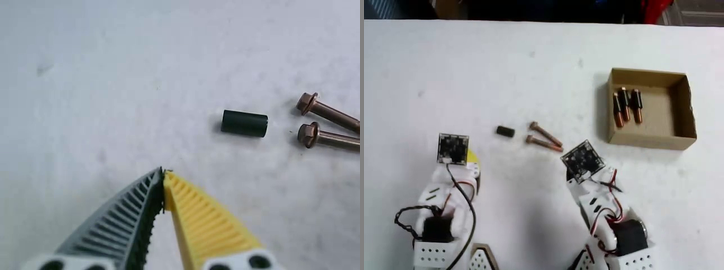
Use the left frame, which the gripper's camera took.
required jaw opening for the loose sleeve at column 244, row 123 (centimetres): 1.7
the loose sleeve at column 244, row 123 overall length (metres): 0.032
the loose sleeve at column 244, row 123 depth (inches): 7.3
